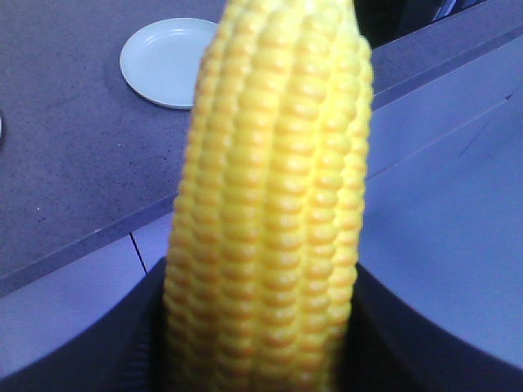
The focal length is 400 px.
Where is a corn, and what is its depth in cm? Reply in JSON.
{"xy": [262, 257], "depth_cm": 8.7}
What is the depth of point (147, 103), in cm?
61.0
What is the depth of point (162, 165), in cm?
55.0
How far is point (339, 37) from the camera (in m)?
0.091
